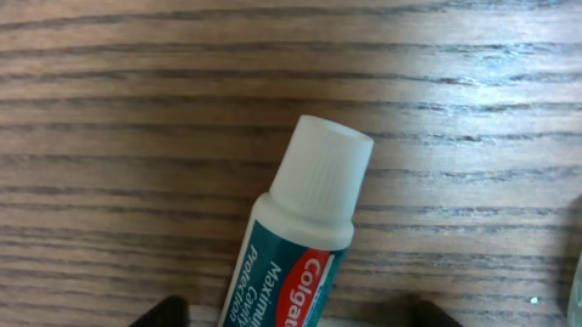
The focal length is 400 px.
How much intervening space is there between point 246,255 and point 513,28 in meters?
0.08

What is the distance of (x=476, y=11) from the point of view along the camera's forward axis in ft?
0.29

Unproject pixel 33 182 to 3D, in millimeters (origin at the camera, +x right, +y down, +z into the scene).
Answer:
(-73, 6, 114)

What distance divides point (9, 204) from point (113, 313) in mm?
44

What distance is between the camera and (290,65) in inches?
3.79

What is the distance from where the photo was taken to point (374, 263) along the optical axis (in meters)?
0.10

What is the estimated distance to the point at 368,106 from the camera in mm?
94

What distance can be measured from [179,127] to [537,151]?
3.42 inches

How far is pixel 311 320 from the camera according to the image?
86mm

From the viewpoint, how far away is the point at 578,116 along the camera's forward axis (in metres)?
0.09

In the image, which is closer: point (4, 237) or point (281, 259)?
point (281, 259)

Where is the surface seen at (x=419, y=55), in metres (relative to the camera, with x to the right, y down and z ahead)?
(0.030, -0.025, 0.091)

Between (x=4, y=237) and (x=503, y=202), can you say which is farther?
(x=4, y=237)

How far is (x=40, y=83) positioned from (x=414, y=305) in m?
0.12

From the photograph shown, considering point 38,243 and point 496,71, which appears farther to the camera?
point 38,243

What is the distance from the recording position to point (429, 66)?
90 mm

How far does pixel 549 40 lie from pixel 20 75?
0.13 meters

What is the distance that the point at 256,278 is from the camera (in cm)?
8.3

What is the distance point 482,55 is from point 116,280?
11.2 cm

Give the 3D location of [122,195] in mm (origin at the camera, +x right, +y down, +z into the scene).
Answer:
(-46, 9, 109)

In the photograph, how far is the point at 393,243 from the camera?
3.82 inches
